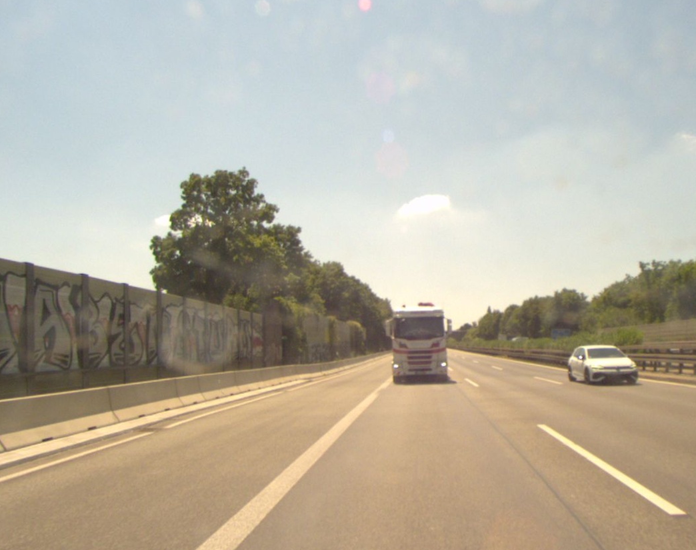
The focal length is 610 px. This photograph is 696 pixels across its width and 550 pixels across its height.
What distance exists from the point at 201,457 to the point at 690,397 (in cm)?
1470

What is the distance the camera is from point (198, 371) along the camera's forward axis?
21.9 meters

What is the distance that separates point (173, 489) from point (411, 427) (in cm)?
561

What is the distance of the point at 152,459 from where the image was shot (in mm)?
9761

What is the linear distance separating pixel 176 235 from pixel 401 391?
2415 cm

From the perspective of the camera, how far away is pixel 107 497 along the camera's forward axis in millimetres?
7427

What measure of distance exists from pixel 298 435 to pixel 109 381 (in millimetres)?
6568

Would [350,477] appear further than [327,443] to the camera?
No

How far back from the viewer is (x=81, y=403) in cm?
1235

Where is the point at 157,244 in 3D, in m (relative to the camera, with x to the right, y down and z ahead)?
(-11.20, -1.59, 39.12)

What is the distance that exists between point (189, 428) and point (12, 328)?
3.87 meters

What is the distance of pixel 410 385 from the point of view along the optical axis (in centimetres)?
2580

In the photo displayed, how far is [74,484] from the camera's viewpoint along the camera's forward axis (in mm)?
8306

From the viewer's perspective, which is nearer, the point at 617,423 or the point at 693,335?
the point at 617,423

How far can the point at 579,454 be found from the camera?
28.3 ft

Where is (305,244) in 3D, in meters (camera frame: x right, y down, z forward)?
(-3.33, -2.34, 53.79)

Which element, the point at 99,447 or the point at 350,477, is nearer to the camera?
the point at 350,477

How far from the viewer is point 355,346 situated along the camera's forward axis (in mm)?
72916

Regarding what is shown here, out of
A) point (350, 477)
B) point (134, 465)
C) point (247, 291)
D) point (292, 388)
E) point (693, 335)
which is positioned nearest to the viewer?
point (350, 477)

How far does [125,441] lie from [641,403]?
42.9ft

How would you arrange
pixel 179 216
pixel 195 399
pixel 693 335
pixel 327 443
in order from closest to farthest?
1. pixel 327 443
2. pixel 195 399
3. pixel 179 216
4. pixel 693 335

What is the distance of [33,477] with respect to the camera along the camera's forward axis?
901cm

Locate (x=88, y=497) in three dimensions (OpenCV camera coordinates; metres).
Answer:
(-3.06, 2.68, 7.46)
